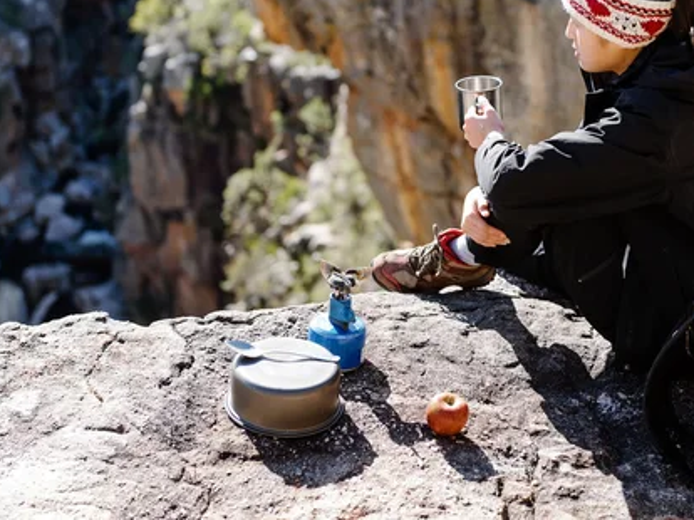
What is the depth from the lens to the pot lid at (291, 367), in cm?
327.7
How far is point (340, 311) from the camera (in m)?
3.643
